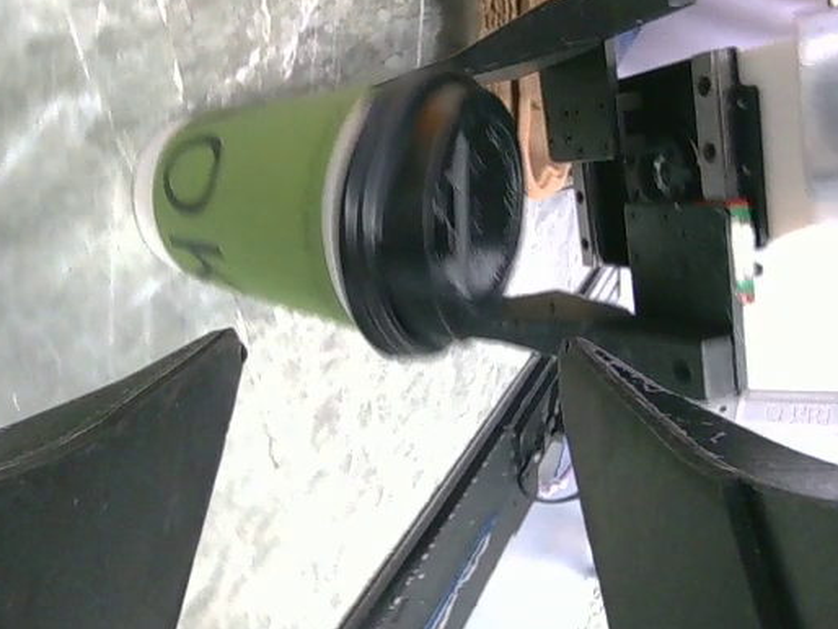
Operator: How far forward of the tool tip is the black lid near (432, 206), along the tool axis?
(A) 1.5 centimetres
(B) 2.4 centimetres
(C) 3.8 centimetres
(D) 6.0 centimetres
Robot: (C)
